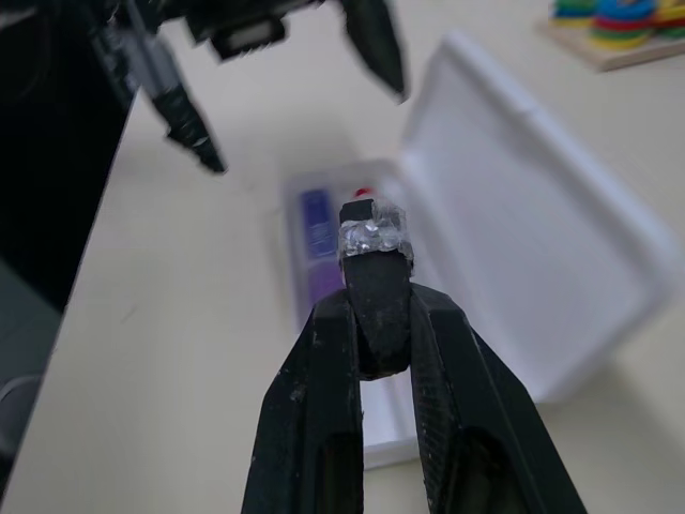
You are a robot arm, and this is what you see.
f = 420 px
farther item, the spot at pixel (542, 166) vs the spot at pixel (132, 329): the spot at pixel (132, 329)
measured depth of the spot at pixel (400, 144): 32.0 cm
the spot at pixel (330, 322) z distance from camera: 7.7 cm
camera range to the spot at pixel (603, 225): 13.4 cm
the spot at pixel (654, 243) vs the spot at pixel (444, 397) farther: the spot at pixel (654, 243)
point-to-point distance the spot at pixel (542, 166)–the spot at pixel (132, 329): 22.0 cm
